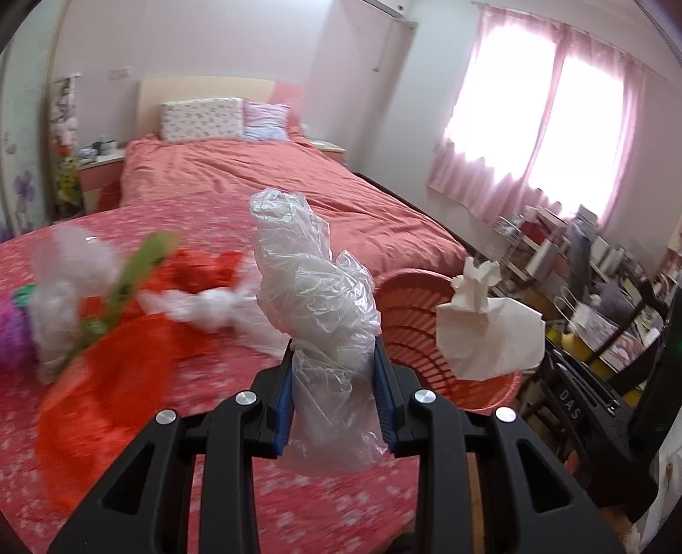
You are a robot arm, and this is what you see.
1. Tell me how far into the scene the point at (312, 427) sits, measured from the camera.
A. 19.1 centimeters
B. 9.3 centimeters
B. 9.3 centimeters
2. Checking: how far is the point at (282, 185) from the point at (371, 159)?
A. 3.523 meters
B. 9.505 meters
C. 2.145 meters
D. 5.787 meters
C. 2.145 meters
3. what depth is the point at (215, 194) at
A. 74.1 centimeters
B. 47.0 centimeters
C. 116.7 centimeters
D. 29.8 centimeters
B. 47.0 centimeters
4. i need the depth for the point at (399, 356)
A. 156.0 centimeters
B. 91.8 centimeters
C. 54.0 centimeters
C. 54.0 centimeters
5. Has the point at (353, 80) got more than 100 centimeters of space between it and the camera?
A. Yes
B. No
A. Yes
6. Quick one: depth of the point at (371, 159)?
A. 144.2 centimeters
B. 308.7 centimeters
B. 308.7 centimeters
